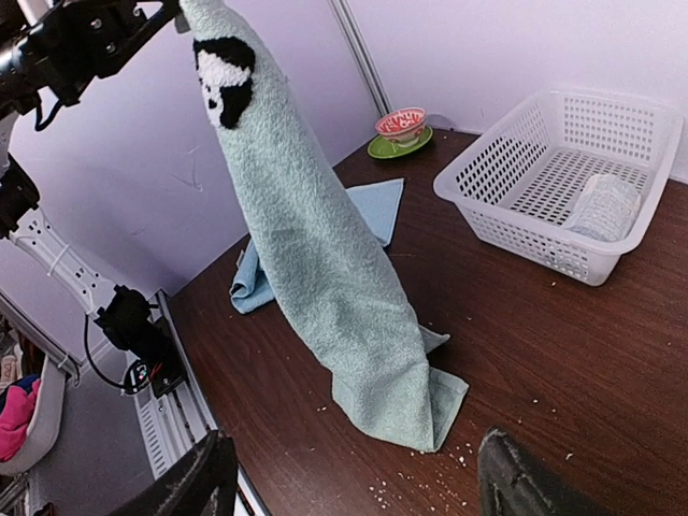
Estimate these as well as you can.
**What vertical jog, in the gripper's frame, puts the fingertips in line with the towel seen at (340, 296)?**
down: 2.0 in

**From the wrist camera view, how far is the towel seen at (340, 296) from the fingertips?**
7.3 in

